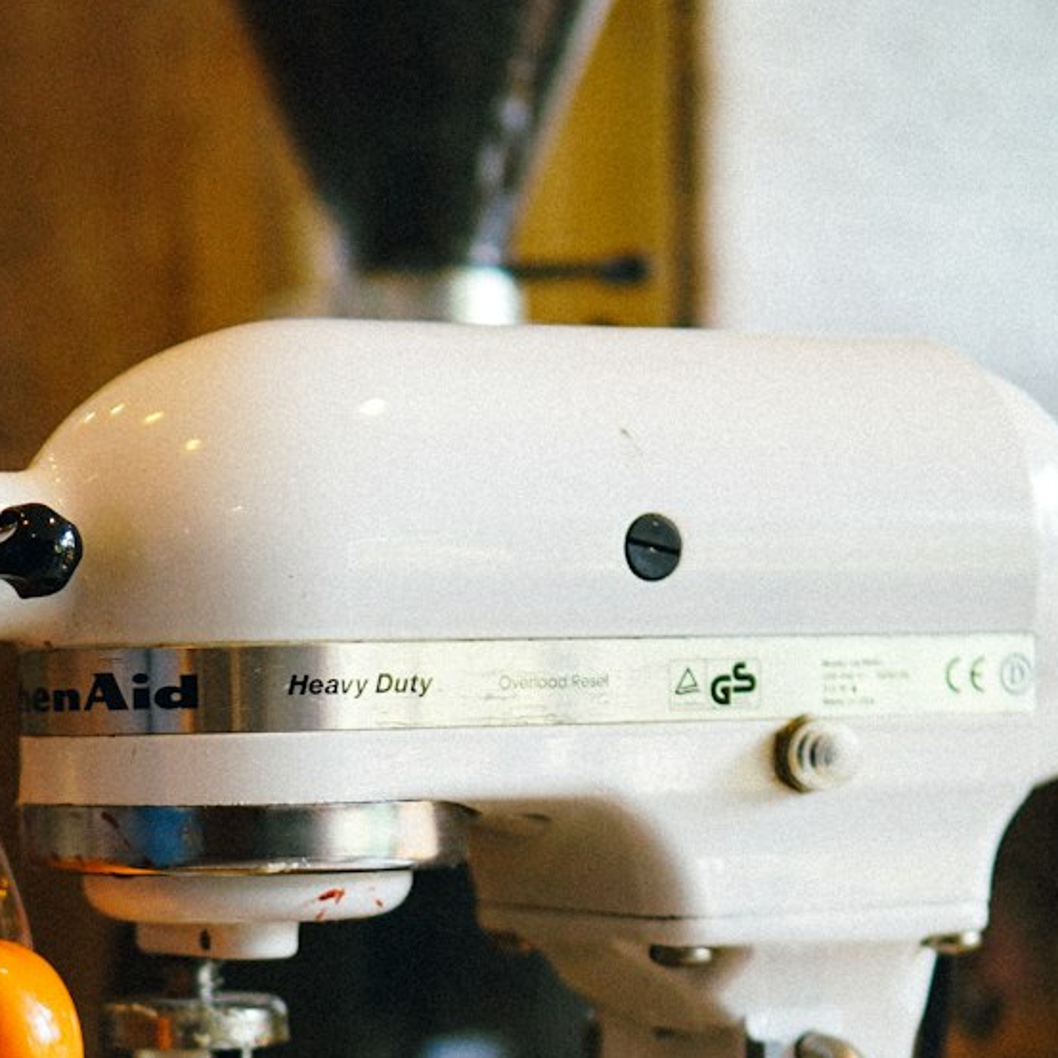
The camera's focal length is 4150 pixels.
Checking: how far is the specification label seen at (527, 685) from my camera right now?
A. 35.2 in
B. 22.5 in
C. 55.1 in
A. 35.2 in

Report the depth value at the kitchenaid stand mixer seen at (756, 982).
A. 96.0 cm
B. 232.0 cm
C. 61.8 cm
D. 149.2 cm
A. 96.0 cm

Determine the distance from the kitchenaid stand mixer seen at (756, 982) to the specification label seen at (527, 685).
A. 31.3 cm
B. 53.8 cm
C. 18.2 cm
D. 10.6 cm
D. 10.6 cm

